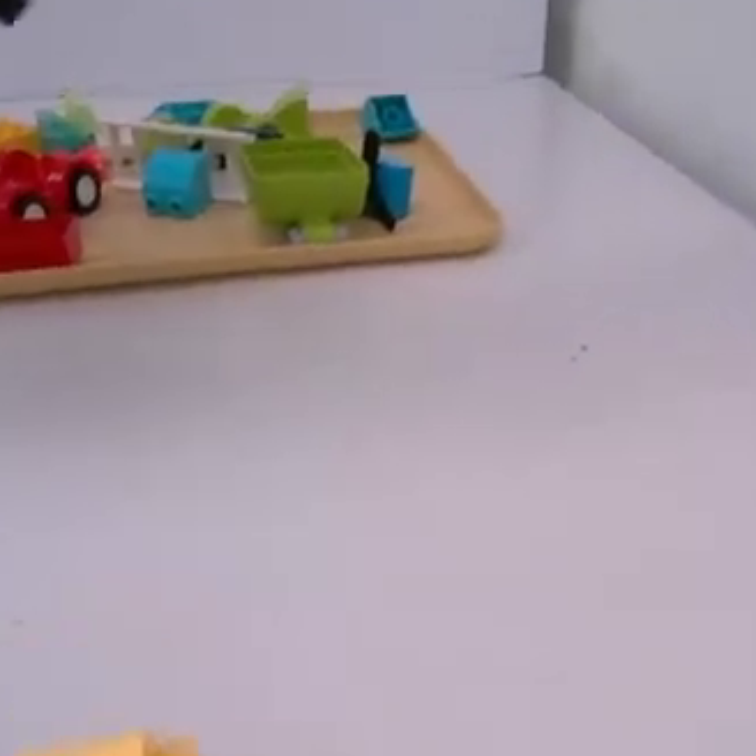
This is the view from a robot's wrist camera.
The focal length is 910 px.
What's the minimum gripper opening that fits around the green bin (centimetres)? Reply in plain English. It's about 6.6 cm across.
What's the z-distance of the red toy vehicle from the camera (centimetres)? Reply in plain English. Somewhere near 51.8 cm.
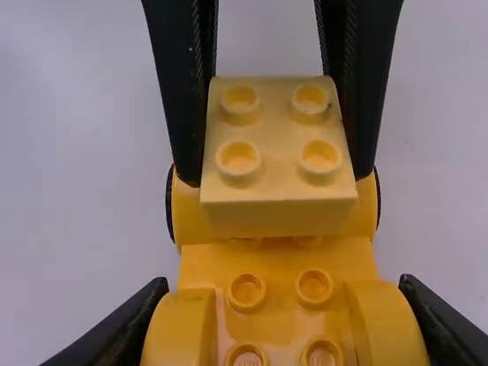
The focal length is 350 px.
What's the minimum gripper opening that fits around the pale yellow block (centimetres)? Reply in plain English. It's about 3.2 cm across.
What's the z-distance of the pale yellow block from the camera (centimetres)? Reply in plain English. Somewhere near 7.4 cm.
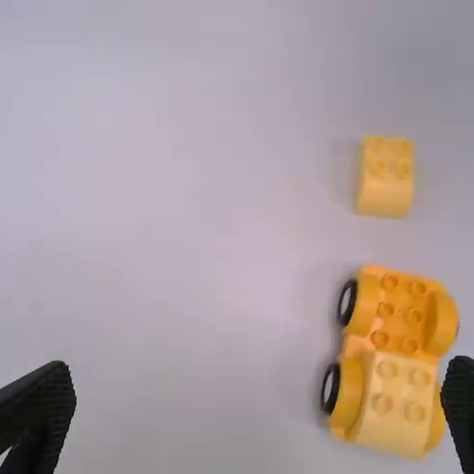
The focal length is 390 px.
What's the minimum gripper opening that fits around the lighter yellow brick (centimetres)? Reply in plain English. It's about 3.3 cm across.
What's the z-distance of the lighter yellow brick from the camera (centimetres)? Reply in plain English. Somewhere near 18.5 cm.
